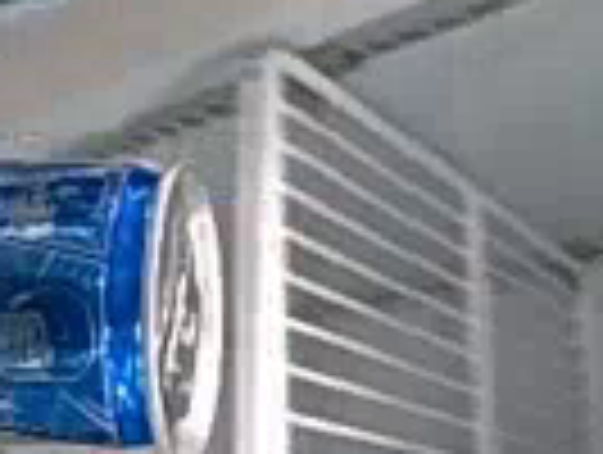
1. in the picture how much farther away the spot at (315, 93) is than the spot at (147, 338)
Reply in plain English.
Taking the spot at (147, 338) as the reference, the spot at (315, 93) is farther away by 249 mm.
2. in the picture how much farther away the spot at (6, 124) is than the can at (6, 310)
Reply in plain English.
Taking the can at (6, 310) as the reference, the spot at (6, 124) is farther away by 290 mm.
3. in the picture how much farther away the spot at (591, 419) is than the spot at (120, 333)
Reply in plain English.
Taking the spot at (120, 333) as the reference, the spot at (591, 419) is farther away by 455 mm.
